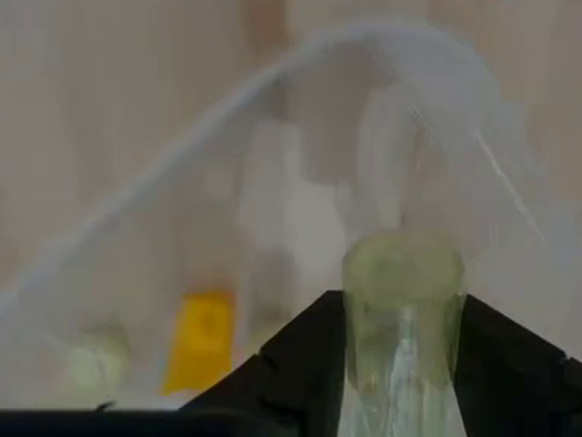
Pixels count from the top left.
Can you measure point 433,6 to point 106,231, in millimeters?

Approx. 142 millimeters

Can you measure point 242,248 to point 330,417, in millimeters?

Approx. 122 millimeters

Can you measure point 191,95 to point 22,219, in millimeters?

Approx. 78 millimeters

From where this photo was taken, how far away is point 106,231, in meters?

Approx. 0.196 meters

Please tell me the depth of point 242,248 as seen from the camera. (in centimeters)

Approx. 20.2 centimeters

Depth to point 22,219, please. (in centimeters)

Approx. 19.2 centimeters

